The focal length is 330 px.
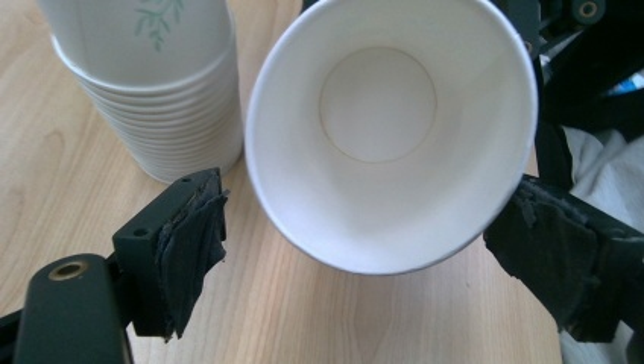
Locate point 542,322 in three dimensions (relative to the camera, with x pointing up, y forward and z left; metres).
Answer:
(-0.092, 0.215, -0.145)

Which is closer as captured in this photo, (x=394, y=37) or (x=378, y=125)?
(x=394, y=37)

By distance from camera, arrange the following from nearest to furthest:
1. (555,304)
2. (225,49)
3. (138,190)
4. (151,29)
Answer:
(555,304), (151,29), (225,49), (138,190)

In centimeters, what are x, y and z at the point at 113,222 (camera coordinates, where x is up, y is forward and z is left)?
(-2.4, 19.7, 12.5)

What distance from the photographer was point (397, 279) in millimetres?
210

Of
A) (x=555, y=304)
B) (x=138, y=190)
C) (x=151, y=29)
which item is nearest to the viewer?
(x=555, y=304)

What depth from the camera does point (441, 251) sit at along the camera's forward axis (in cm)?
8.6

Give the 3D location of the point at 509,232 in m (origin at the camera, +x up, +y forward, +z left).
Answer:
(-0.014, 0.092, -0.053)

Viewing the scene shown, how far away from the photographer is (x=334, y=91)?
11.4cm

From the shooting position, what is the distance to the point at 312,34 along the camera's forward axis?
88 millimetres

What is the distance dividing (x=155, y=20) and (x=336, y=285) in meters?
0.164

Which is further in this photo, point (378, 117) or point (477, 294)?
point (477, 294)

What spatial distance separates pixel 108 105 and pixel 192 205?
0.092m

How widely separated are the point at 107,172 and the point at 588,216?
0.238 meters

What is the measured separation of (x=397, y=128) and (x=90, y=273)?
0.099m

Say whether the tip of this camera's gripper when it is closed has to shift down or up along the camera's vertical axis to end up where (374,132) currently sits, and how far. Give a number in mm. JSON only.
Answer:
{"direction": "up", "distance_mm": 26}

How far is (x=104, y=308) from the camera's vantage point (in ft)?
0.179

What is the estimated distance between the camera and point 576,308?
0.233 feet

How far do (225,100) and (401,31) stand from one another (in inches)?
3.95

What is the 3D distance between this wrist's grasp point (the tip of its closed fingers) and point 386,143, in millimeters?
28

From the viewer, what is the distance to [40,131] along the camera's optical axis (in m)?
0.212

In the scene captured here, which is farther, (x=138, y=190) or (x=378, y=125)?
(x=138, y=190)

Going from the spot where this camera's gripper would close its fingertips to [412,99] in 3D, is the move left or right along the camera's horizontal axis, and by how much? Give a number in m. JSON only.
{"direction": "right", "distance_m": 0.021}

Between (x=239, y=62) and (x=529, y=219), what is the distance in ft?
0.775

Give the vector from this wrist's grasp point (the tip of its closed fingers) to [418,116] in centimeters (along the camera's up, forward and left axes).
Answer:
(3.1, 0.2, -2.4)

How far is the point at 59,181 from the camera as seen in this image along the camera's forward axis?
0.201 m

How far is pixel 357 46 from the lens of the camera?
0.329ft
